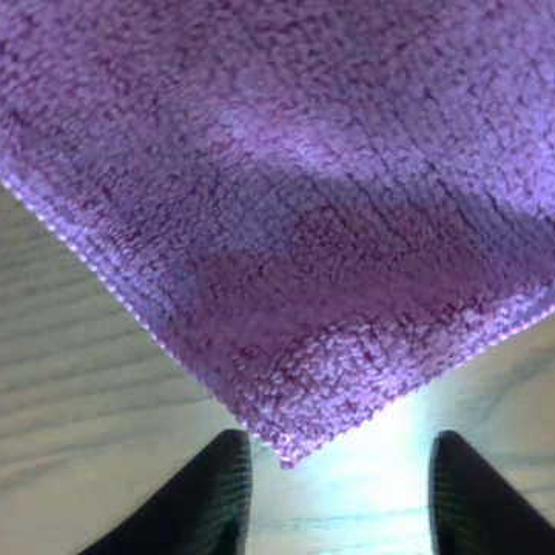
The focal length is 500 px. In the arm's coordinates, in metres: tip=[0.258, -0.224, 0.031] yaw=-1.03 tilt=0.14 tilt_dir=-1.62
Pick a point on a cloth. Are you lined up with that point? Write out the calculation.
Cloth: pixel (343, 178)
Spot straight below the gripper: (314, 330)
Gap right in the image ~ 0.005 m
Gap up in the image ~ 0.044 m
Image right, in the arm's axes = (cos(yaw), sin(yaw)) = (cos(-1.03), sin(-1.03)) = (0.515, -0.857)
Image up, in the arm's axes = (-sin(yaw), cos(yaw)) = (0.857, 0.515)
Move = gap right * image right + gap up * image up = 0.005 * (0.515, -0.857) + 0.044 * (0.857, 0.515) = (0.040, 0.018) m
Goal = tip + move = (0.258, -0.224) + (0.040, 0.018) = (0.298, -0.206) m
Length of the move = sqrt(0.040**2 + 0.018**2) = 0.044 m
Lined up (within 0.02 m)? 0.044 >= 0.02, so no
